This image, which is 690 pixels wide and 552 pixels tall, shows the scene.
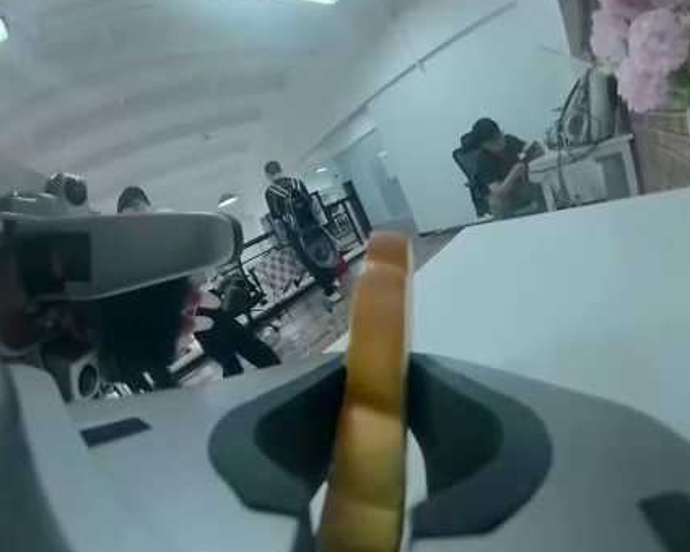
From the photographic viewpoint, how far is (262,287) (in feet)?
9.287

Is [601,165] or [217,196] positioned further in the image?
[217,196]

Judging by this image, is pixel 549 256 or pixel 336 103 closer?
pixel 549 256

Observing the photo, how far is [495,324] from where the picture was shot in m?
0.262

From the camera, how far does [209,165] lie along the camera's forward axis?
4766 millimetres

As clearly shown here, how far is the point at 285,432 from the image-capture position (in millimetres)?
76

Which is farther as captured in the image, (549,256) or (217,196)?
(217,196)

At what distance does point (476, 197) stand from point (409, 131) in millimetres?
1426

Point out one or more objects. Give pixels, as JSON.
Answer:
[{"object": "bread slice", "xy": [370, 375]}]

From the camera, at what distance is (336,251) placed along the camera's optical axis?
9.013 feet

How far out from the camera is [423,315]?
366mm

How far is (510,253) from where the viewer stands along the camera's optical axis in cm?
38.1

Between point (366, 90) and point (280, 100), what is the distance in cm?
219.5

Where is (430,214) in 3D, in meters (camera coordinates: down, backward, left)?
(-0.841, -3.162, -1.163)

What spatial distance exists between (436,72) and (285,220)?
93.27 inches

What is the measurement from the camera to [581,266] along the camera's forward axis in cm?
24.1

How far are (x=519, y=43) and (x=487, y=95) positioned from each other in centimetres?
61.8

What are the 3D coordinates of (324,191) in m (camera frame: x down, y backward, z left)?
(-1.579, -4.509, 0.417)
